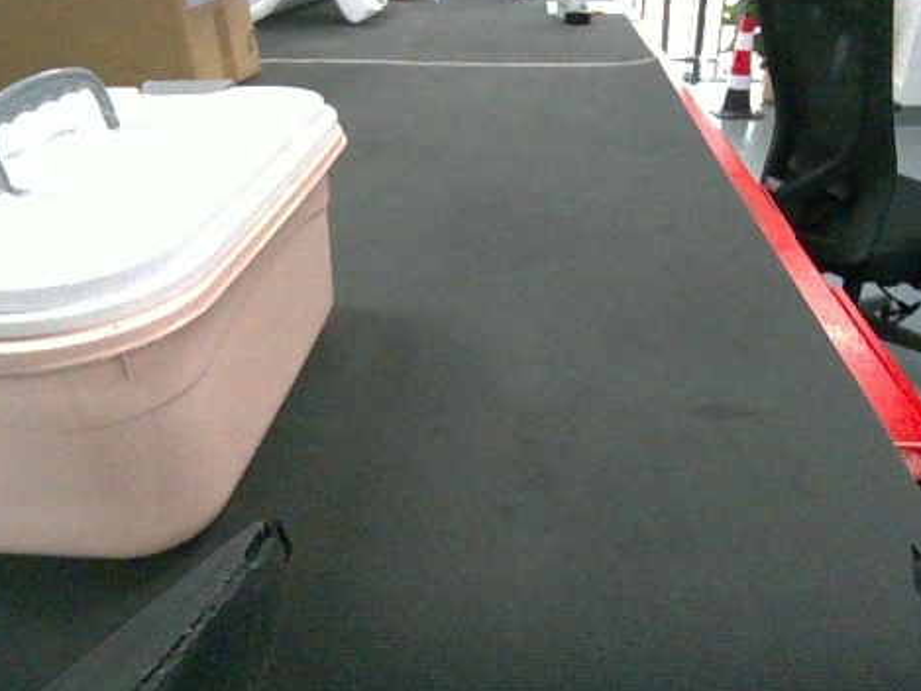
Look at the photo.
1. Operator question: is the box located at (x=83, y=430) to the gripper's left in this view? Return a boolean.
true
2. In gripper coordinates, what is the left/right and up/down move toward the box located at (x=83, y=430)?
Shift 19.1 centimeters to the left and 11.2 centimeters down.
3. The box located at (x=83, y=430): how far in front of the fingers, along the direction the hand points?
Still 18.4 centimeters.
